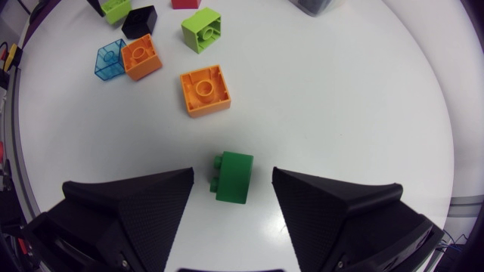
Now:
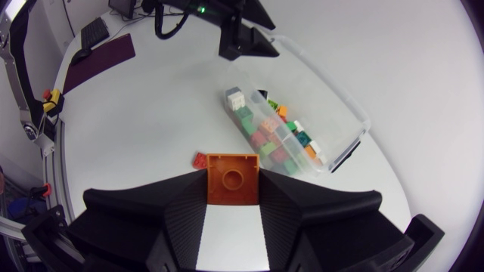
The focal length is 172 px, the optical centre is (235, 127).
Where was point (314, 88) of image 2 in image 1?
out of view
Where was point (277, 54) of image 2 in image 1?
out of view
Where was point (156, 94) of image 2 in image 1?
out of view
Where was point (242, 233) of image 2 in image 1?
[288, 91]
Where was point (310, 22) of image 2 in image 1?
out of view
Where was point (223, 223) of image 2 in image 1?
[245, 74]
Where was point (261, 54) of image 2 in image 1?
out of view
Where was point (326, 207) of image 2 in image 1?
on the gripper
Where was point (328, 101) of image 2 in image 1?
out of view
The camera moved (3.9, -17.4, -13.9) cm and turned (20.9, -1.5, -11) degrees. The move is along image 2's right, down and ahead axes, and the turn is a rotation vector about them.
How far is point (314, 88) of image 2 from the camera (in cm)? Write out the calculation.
Same point in image 1: out of view, so can't triangulate
Estimated depth ~ 33.5 cm
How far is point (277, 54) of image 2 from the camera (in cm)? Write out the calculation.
Same point in image 1: out of view, so can't triangulate
Estimated depth ~ 23.4 cm
